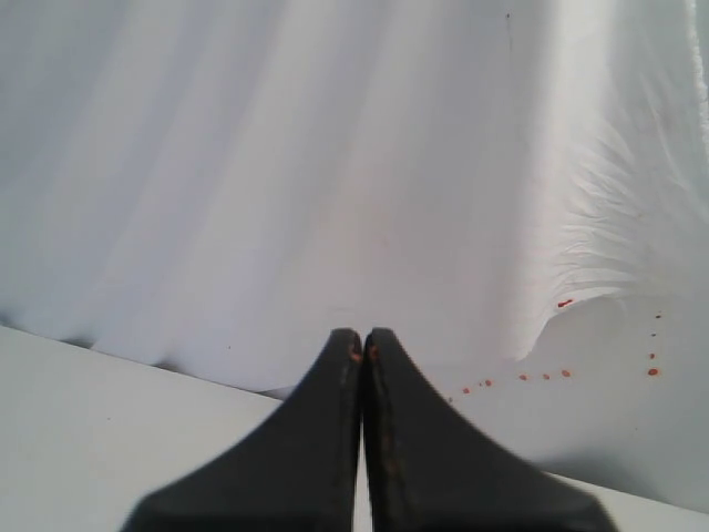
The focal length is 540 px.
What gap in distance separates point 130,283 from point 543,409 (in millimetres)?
591

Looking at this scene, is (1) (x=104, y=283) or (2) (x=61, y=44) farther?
(1) (x=104, y=283)

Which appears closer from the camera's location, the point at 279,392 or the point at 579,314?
the point at 579,314

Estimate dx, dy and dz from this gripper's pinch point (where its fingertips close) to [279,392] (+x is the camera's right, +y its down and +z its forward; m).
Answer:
(-0.103, 0.173, 0.637)

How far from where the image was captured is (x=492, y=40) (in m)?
0.475

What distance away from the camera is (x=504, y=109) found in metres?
0.484

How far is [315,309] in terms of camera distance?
2.217 ft

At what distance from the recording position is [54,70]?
28.21 inches

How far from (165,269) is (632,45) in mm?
616

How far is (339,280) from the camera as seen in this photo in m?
0.644

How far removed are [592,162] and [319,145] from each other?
0.270 meters

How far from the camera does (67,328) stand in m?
0.932

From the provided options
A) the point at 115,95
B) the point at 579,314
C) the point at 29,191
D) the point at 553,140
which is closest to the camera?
the point at 553,140

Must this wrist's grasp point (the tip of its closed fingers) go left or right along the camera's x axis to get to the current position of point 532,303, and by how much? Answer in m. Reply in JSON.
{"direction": "right", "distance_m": 0.159}

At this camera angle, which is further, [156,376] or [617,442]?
[156,376]

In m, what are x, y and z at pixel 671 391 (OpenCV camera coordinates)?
(0.314, 0.146, 0.543)

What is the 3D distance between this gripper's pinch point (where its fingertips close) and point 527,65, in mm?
418

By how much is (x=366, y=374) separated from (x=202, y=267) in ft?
2.194

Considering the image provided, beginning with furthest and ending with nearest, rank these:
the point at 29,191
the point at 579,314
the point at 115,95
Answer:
the point at 29,191, the point at 115,95, the point at 579,314

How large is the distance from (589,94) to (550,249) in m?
0.136

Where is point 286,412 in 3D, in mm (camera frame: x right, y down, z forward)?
(-10, 25, 80)

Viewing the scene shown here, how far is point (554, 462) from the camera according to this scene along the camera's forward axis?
62.2cm

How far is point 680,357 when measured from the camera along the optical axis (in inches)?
20.82

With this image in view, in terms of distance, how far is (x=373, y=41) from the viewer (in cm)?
52.4

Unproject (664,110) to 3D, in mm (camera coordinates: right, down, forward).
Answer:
(256, -110, 454)

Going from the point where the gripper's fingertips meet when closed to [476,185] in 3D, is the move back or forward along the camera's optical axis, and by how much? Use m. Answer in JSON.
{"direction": "forward", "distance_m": 0.401}

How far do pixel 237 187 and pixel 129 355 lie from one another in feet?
1.308
